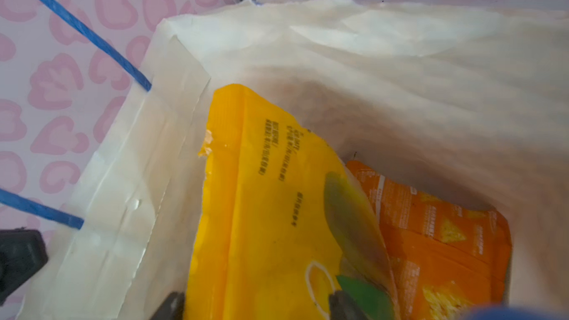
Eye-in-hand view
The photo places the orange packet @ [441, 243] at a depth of 8in.
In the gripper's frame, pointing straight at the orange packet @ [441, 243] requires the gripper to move down.
